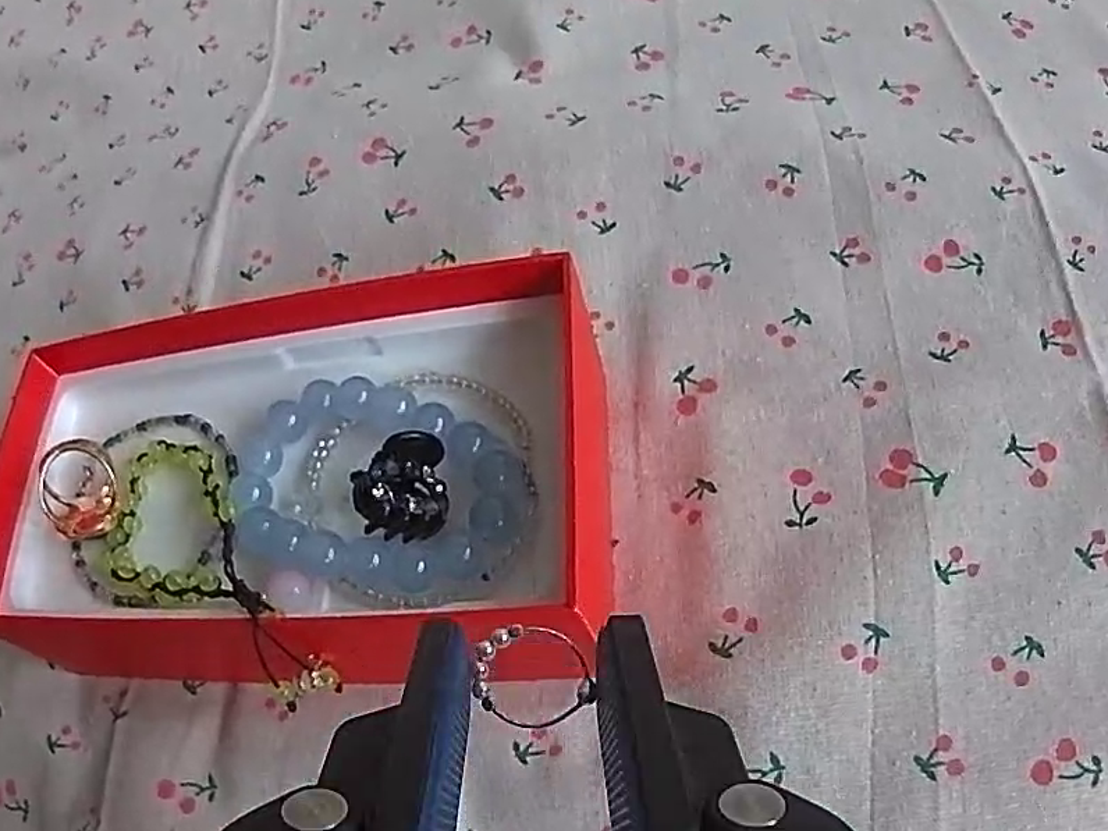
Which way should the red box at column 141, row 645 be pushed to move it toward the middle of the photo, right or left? Right
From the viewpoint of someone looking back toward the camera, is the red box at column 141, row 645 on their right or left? Right
